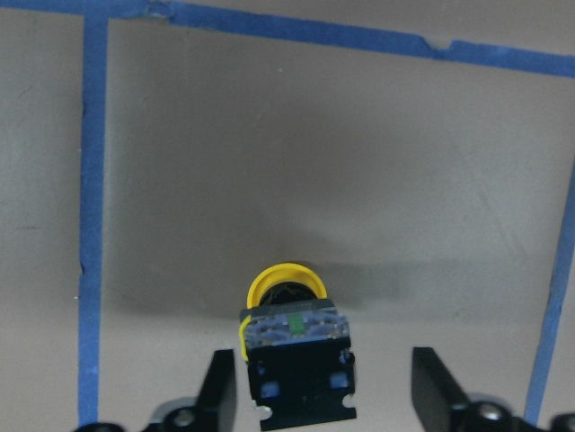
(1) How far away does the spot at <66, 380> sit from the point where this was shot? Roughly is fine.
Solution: 21 cm
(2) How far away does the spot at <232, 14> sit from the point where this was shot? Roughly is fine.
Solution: 19 cm
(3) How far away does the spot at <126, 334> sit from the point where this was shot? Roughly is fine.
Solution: 21 cm
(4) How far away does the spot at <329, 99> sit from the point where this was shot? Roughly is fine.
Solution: 20 cm
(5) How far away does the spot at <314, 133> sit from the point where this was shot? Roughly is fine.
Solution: 20 cm
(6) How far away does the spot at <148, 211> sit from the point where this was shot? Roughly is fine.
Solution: 20 cm
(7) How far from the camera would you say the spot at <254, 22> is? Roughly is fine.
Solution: 19 cm
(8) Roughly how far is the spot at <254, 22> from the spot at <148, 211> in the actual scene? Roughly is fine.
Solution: 10 cm
